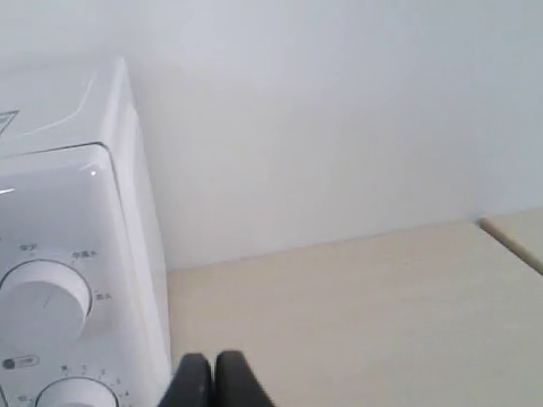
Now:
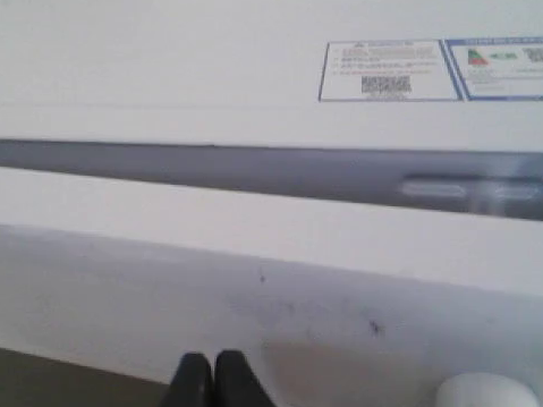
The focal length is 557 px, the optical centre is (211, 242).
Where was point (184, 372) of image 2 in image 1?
on the gripper
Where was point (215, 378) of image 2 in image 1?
on the gripper
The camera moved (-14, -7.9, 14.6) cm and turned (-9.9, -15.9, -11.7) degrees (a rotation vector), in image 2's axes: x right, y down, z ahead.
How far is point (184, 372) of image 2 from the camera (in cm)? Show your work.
Same point in image 1: it moves with the camera, so can't triangulate
Depth by eye ≈ 10.4 cm
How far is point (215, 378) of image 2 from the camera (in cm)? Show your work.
Same point in image 1: it moves with the camera, so can't triangulate
Depth by eye ≈ 10.5 cm
